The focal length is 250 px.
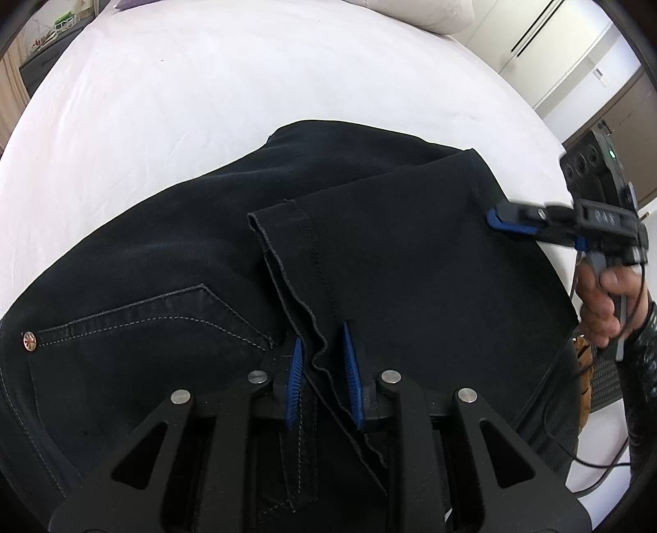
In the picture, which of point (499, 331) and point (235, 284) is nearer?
point (235, 284)

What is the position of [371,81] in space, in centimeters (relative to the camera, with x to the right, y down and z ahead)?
(6.2, -22.6, 24.8)

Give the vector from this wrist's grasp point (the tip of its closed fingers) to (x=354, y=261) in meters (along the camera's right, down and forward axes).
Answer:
(0.017, -0.037, 0.001)

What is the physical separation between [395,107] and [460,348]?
24.8 centimetres

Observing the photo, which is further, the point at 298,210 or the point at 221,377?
the point at 298,210

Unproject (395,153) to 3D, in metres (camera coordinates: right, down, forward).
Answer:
(0.056, -0.085, 0.173)

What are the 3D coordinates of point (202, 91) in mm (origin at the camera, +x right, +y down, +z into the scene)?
(-109, -161, 176)

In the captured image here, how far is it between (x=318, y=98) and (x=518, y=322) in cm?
26.1

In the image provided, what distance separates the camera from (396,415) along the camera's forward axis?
0.060 m

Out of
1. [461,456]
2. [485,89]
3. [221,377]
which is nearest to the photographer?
[461,456]

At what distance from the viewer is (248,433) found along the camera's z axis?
5.2 cm

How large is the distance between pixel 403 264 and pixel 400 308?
2.5 cm

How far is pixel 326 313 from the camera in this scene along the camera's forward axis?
11.5 cm

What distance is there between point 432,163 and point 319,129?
0.285 ft

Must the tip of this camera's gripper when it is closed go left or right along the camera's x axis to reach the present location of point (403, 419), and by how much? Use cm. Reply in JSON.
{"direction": "right", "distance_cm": 2.2}

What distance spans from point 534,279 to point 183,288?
24.9cm

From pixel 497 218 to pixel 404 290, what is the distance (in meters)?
0.114

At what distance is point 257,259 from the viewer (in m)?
0.120

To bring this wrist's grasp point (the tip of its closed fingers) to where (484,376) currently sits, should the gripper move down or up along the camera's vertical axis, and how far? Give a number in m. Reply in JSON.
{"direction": "down", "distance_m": 0.039}

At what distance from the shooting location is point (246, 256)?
4.68 inches

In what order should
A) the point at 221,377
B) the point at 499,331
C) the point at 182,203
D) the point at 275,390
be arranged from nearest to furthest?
the point at 275,390, the point at 221,377, the point at 182,203, the point at 499,331

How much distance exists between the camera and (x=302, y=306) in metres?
0.107

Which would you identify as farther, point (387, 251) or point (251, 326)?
point (387, 251)

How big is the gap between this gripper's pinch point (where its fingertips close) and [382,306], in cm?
3.6

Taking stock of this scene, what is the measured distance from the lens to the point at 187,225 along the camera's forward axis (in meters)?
0.117

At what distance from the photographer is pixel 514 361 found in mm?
139

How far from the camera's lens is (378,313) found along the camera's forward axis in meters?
0.132
